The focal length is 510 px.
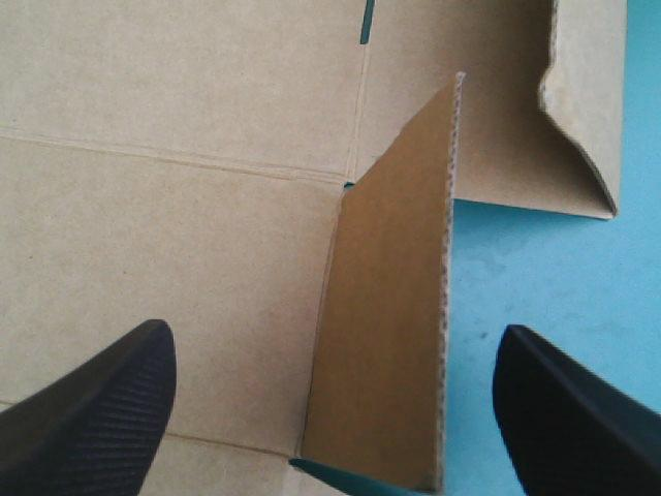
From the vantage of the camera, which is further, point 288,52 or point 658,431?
point 288,52

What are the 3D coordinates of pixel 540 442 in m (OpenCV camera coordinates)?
(0.041, 0.042, 0.099)

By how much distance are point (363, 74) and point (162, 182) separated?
95 mm

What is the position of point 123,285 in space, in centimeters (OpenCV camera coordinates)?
(-8.0, 2.4, 20.0)

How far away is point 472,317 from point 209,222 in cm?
10.9

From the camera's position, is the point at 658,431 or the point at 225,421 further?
the point at 225,421

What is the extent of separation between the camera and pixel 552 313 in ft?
0.64

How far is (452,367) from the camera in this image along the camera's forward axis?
0.627ft

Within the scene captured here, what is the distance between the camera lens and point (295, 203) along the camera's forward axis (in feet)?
0.67

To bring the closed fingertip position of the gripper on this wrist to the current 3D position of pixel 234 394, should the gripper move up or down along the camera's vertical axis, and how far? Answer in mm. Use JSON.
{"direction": "down", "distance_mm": 31}

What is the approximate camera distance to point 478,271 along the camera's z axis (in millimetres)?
198

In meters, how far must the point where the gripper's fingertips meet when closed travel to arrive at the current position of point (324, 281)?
0.08

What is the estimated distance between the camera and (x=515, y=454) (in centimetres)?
11.0

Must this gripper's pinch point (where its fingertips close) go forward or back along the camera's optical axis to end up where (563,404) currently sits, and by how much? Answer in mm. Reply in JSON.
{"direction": "back", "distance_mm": 31}

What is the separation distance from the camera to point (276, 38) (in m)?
0.22

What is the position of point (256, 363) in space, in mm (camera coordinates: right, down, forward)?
(-27, 53, 193)

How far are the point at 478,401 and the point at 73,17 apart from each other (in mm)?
234

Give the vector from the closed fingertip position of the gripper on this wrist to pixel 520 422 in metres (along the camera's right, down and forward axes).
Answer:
(0.039, 0.009, -0.015)

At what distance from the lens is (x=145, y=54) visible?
22.5cm

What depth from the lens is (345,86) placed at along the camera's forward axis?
21.8 cm

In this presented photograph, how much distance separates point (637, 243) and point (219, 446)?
0.17m

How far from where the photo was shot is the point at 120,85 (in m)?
0.22

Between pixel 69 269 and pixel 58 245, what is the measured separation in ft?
0.04
